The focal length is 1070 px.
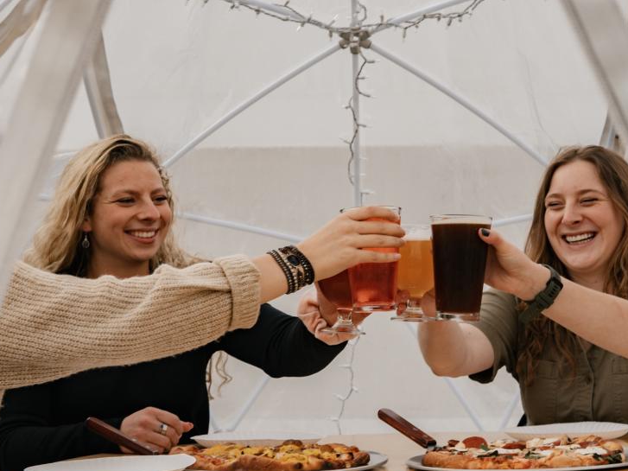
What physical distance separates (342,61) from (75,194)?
2.50 m

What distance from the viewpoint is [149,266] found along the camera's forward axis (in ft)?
12.8

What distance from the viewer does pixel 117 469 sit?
261 centimetres

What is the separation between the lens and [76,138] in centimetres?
559

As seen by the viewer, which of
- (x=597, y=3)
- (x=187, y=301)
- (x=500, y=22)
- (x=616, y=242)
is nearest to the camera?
(x=597, y=3)

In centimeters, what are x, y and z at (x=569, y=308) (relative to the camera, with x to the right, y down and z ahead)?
(66, 19, 276)

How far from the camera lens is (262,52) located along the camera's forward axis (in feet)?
19.2

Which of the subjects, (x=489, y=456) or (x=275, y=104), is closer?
(x=489, y=456)

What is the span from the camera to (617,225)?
3.64 m

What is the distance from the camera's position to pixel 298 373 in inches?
143

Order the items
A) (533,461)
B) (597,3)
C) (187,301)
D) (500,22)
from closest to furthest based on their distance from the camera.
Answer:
1. (597,3)
2. (187,301)
3. (533,461)
4. (500,22)

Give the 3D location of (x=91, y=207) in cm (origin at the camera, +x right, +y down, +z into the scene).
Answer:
(-79, -10, 379)

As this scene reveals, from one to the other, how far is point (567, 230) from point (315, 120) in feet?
8.40

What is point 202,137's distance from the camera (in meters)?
5.96

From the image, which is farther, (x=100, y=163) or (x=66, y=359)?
(x=100, y=163)

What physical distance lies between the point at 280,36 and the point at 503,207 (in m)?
1.57

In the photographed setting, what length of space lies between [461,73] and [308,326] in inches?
117

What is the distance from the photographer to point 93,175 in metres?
3.81

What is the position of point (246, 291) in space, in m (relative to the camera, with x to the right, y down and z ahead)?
(-0.13, 0.11, 2.09)

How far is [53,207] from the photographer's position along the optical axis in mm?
3797

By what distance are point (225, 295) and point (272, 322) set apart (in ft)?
5.52

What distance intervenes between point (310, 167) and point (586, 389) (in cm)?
289
